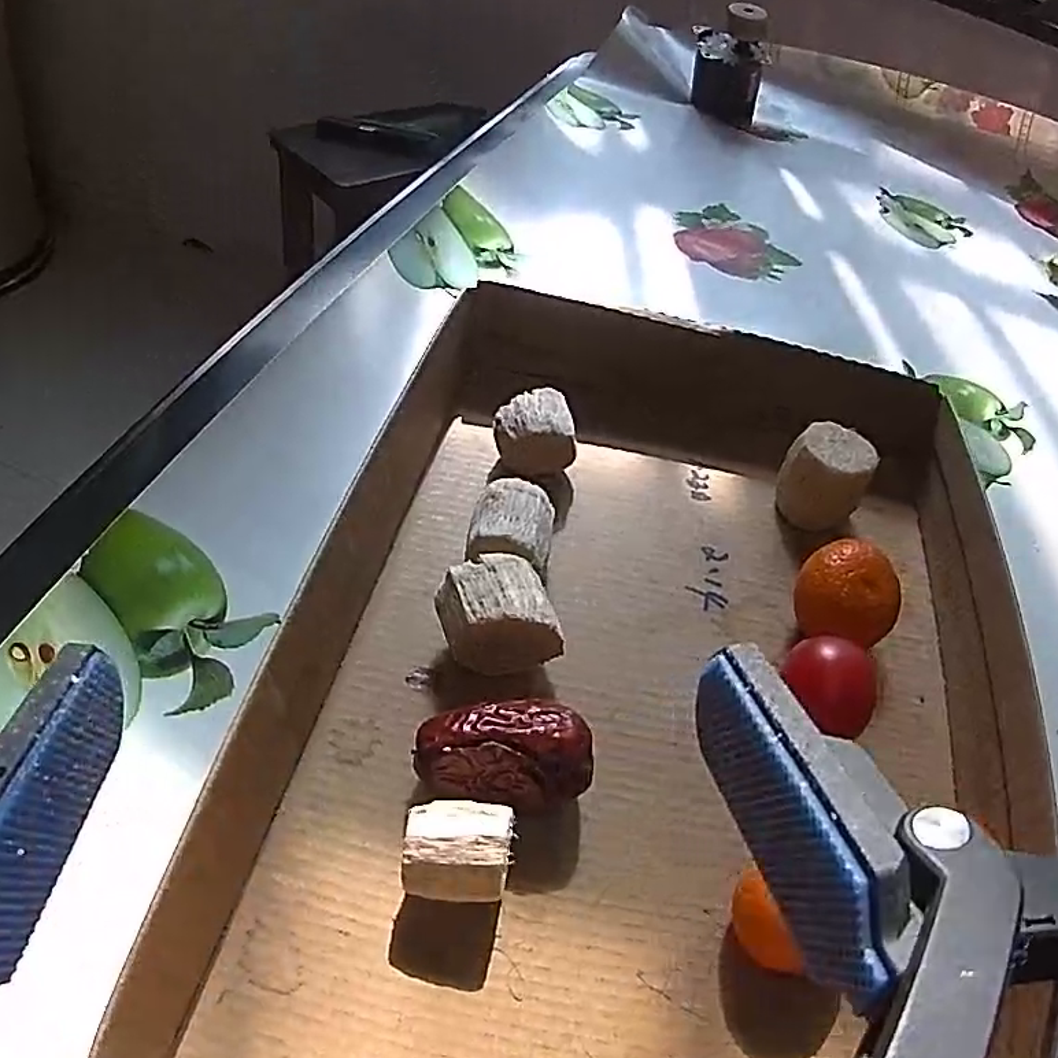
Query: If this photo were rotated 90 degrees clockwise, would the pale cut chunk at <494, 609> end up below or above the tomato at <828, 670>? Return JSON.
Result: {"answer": "above"}
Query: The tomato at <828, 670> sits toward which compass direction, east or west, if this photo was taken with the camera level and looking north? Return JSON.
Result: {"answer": "east"}
